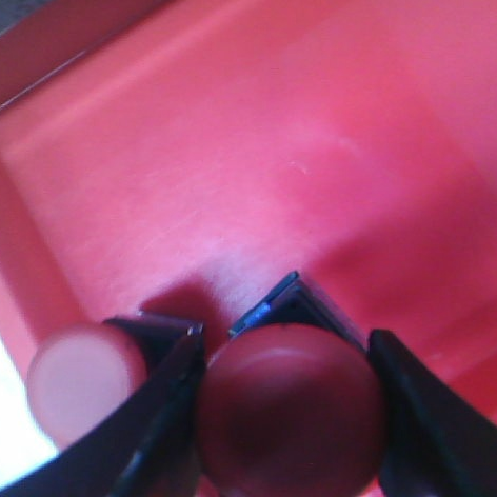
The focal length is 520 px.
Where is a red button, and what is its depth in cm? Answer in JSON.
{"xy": [293, 408], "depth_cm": 9.1}
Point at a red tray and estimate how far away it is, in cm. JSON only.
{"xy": [394, 159], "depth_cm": 23.1}
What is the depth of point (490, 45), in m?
0.231
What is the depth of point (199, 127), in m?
0.242
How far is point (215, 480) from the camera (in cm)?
9.1
